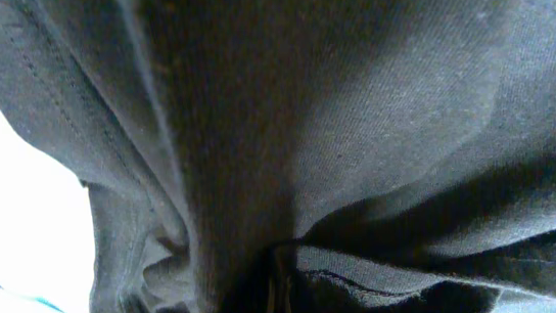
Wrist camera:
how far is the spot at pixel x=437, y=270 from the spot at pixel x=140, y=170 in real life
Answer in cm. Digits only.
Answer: 12.1
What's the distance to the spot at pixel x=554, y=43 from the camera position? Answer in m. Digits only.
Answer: 0.089
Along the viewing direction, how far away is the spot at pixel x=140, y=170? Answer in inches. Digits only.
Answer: 4.7
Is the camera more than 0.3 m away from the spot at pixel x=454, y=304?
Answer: No
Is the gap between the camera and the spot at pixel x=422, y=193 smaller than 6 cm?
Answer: No
